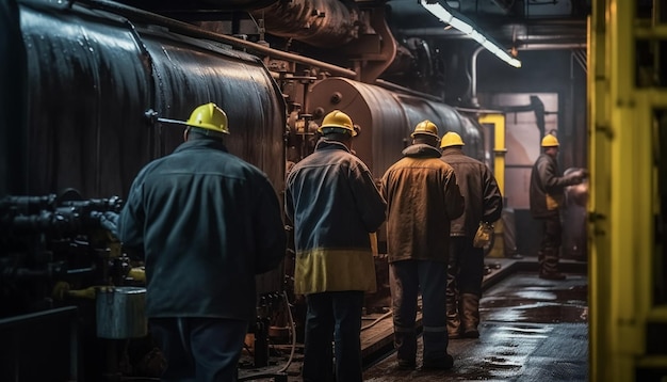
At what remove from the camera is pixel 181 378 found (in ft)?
23.5

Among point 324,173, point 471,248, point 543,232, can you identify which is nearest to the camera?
point 324,173

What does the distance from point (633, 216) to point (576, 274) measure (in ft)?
54.8

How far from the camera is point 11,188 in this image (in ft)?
21.5

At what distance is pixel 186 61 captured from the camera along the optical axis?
9117 millimetres

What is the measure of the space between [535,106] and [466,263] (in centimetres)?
1325

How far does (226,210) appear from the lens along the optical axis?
23.2ft

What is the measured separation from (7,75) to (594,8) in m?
3.08

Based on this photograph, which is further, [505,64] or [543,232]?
[505,64]

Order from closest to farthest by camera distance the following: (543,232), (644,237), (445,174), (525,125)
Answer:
(644,237) < (445,174) < (543,232) < (525,125)

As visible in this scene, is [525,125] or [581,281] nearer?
[581,281]

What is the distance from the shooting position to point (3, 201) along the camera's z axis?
6.50 metres

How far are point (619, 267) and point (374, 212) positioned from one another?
4064mm

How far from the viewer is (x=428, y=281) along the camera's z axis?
1098 centimetres

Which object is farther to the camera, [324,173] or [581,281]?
[581,281]

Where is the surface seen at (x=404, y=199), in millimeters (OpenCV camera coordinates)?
(641, 72, 11070)

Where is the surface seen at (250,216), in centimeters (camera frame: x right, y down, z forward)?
(-49, 15, 721)

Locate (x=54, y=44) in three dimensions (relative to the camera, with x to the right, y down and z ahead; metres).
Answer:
(-1.59, -0.83, 6.97)

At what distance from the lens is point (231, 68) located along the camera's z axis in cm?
1000

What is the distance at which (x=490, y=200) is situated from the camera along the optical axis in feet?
42.8

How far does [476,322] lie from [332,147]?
4225 millimetres

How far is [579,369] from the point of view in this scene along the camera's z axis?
11039 millimetres

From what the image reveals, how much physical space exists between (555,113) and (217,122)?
1939 cm
